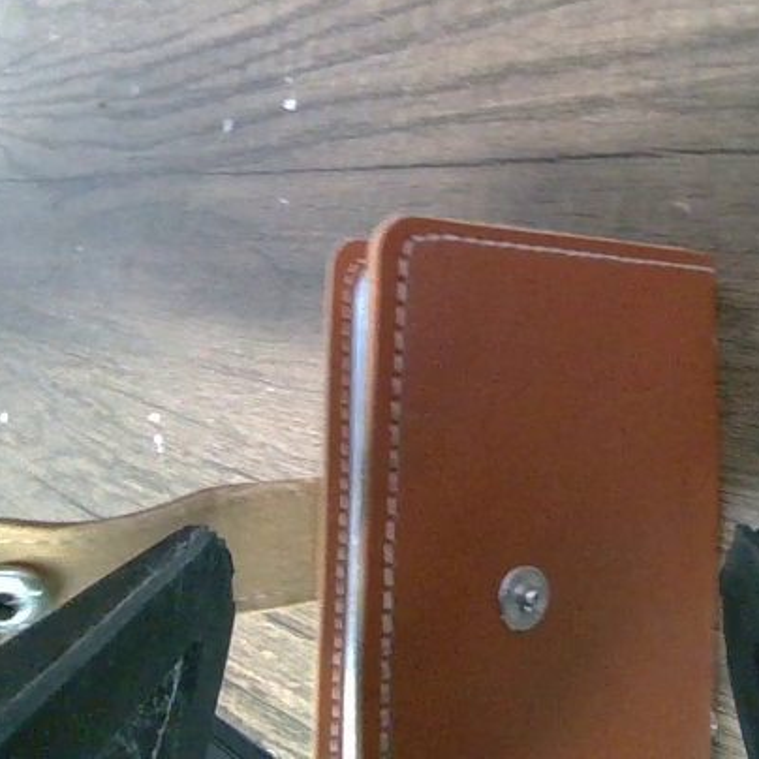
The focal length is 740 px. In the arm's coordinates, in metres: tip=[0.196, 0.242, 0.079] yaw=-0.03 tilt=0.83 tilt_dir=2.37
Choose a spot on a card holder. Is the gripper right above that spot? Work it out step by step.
Card holder: at (545, 438)
Spot straight below the gripper: (558, 545)
Gap right in the image ≈ -0.001 m
Gap up in the image ≈ 0.016 m
Image right, in the arm's axes = (cos(yaw), sin(yaw)) = (cos(-0.03), sin(-0.03)) = (1.000, -0.030)
Image up, in the arm's axes = (-sin(yaw), cos(yaw)) = (0.030, 1.000)
Move = gap right * image right + gap up * image up = -0.001 * (1.000, -0.030) + 0.016 * (0.030, 1.000) = (-0.001, 0.016) m
Goal = tip + move = (0.196, 0.242) + (-0.001, 0.016) = (0.195, 0.258) m
Length of the move = sqrt((-0.001)^2 + 0.016^2) = 0.016 m
Lined up (within 0.02 m)? 0.016 < 0.02, so yes
